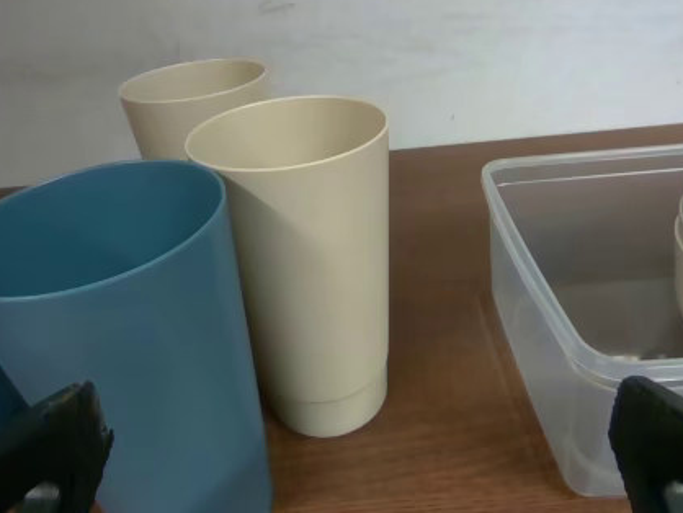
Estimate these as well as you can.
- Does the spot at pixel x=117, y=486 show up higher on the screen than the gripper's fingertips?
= no
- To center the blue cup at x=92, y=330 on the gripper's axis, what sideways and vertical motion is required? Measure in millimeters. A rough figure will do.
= left 76; down 21
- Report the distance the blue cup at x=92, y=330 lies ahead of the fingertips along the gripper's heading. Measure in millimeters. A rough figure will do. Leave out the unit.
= 49
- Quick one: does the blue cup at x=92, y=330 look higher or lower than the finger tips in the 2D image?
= higher
